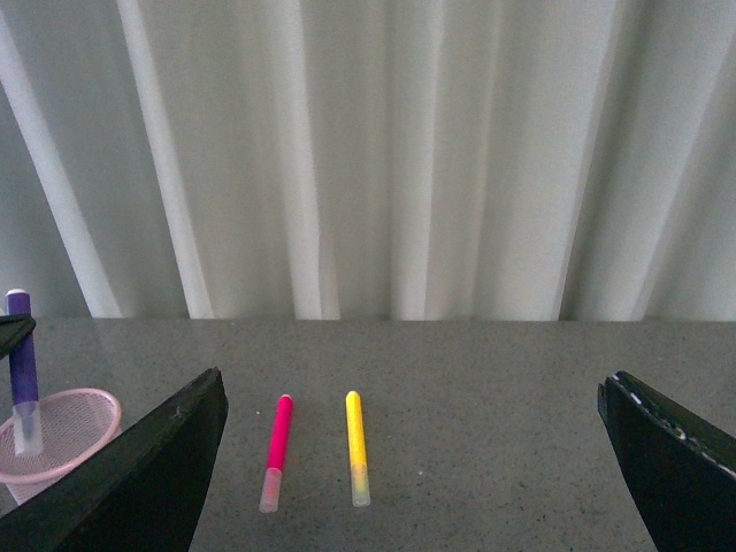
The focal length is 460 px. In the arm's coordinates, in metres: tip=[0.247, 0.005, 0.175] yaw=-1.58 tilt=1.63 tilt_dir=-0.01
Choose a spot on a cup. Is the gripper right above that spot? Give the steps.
Cup: at (58, 435)
Going straight down, the gripper lands: below the image
Error right in the image: about -0.274 m
Error up in the image: about 0.196 m
Image right, in the arm's axes = (cos(yaw), sin(yaw)) = (cos(-1.58), sin(-1.58)) = (-0.009, -1.000)
Image up, in the arm's axes = (-sin(yaw), cos(yaw)) = (1.000, -0.009)
Move = error right * image right + error up * image up = -0.274 * (-0.009, -1.000) + 0.196 * (1.000, -0.009) = (0.198, 0.272) m
Goal = tip + move = (0.247, 0.005) + (0.198, 0.272) = (0.445, 0.277) m
Length of the move = sqrt(0.198^2 + 0.272^2) = 0.336 m
Lined up (within 0.02 m)? 0.336 >= 0.02, so no
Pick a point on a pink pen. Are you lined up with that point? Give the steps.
Pink pen: at (276, 450)
Going straight down, the gripper lands: below the image
Error right in the image: about -0.107 m
Error up in the image: about 0.241 m
Image right, in the arm's axes = (cos(yaw), sin(yaw)) = (cos(-1.58), sin(-1.58)) = (-0.009, -1.000)
Image up, in the arm's axes = (-sin(yaw), cos(yaw)) = (1.000, -0.009)
Move = error right * image right + error up * image up = -0.107 * (-0.009, -1.000) + 0.241 * (1.000, -0.009) = (0.242, 0.105) m
Goal = tip + move = (0.247, 0.005) + (0.242, 0.105) = (0.489, 0.110) m
Length of the move = sqrt(0.242^2 + 0.105^2) = 0.264 m
Lined up (within 0.02 m)? 0.264 >= 0.02, so no
